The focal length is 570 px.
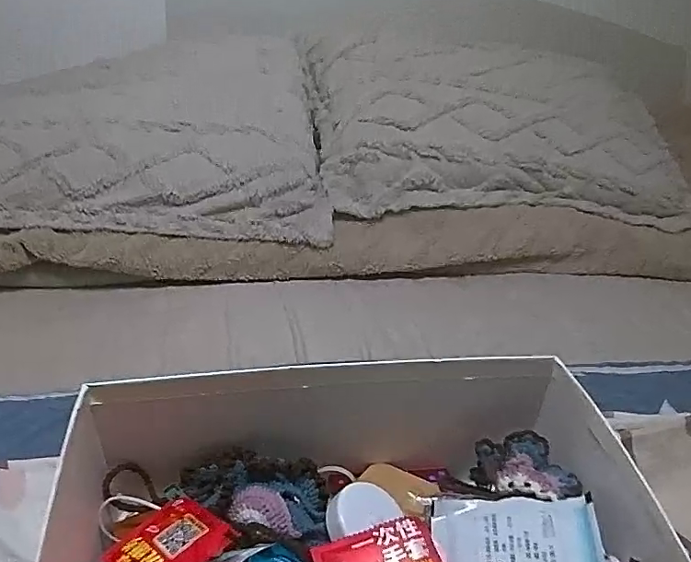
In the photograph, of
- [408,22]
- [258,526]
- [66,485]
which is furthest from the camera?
[408,22]

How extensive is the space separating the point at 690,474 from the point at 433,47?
751 mm

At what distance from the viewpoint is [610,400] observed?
0.516 meters

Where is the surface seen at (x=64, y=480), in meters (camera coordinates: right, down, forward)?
(-0.137, 0.095, 0.240)

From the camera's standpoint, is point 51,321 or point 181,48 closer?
point 51,321

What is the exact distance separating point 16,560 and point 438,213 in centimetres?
64.0

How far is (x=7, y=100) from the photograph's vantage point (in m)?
0.737

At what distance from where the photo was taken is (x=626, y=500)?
0.273m

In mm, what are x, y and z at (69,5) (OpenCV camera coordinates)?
(-454, -531, 861)

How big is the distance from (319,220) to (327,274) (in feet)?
0.222

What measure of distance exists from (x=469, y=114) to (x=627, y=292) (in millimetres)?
338

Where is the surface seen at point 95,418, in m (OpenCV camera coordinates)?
(-0.147, 0.079, 0.304)

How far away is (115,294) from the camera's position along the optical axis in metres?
0.644

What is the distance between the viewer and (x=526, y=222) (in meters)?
0.788

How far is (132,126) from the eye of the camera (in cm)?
70.6

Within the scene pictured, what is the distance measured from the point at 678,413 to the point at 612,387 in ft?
0.260

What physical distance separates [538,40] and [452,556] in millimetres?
1089

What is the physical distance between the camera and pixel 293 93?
31.85 inches

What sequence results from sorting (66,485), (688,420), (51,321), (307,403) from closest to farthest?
1. (66,485)
2. (307,403)
3. (688,420)
4. (51,321)

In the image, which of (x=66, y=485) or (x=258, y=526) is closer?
(x=66, y=485)

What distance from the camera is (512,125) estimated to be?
2.689ft

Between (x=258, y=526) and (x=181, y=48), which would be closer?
(x=258, y=526)

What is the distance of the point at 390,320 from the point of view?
25.09 inches
